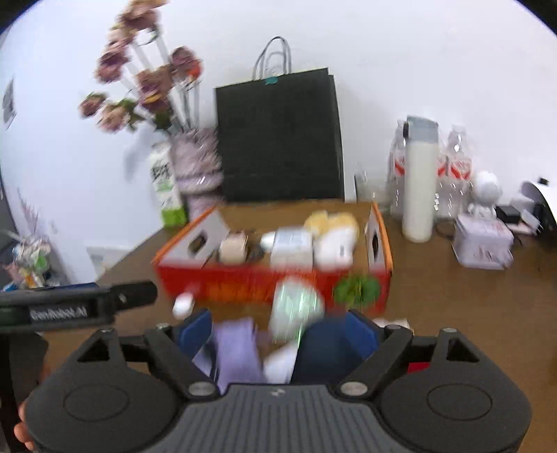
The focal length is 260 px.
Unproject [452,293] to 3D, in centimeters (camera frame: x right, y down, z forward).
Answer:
(24.7, 6.2, 30.9)

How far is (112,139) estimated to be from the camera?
70.8 cm

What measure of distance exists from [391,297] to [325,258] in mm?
111

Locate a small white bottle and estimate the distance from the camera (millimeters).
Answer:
(183, 305), 347 millimeters

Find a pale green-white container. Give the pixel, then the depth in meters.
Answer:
(296, 307), 0.263 meters

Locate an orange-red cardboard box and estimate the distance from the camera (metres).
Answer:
[244, 284], 0.321 metres

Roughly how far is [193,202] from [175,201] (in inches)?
2.78

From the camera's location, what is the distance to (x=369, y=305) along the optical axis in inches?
11.71

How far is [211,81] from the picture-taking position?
1.756ft

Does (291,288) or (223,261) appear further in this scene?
(223,261)

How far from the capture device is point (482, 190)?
0.420 metres

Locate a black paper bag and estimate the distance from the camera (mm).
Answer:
[279, 139], 472 mm

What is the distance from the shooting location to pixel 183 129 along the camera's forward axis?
20.04 inches

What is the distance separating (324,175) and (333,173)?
0.70 inches

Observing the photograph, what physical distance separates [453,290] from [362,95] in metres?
0.428

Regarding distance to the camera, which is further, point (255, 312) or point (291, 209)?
point (291, 209)

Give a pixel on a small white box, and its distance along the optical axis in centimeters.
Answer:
(482, 244), 33.1 centimeters

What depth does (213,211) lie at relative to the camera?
1.696ft

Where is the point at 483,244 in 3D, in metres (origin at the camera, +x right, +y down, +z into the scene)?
(0.335, -0.010, 0.330)

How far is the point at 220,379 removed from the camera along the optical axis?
0.240 metres

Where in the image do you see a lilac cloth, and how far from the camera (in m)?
(237, 352), 0.270 m

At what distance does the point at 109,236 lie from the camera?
955 millimetres

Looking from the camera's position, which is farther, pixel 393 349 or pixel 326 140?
pixel 326 140
